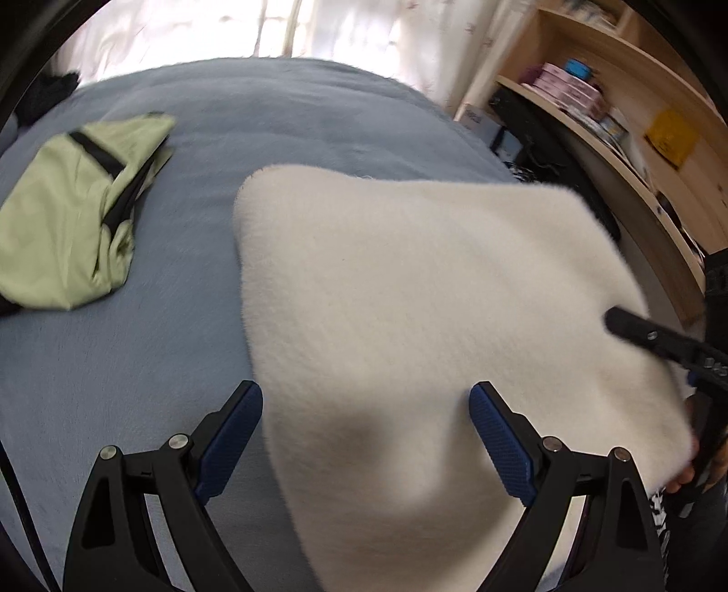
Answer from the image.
What's the 3D distance point (425, 480) to the blue bed at (136, 346) (cm)? Answer in a sentence. It may not be in the frame, in which case answer 'N/A'.
=> Measured point to point, point (425, 480) and the blue bed at (136, 346) are 19.6 cm apart.
Please tell me the depth of point (420, 378) as seen from the camera. In cm, please. Answer in a sentence.
=> The distance between the lens and point (420, 378) is 12.1 cm.
Judging from the image, how far is point (367, 233) from point (344, 245) (cm)? Answer in a sentence.
=> Point (344, 245) lies at a distance from point (367, 233) of about 1.7 cm.
Locate a cream fleece garment and estimate the distance from the camera (cm). It may not be in the frame, in which case answer 'N/A'.
=> (409, 310), 13.8 cm
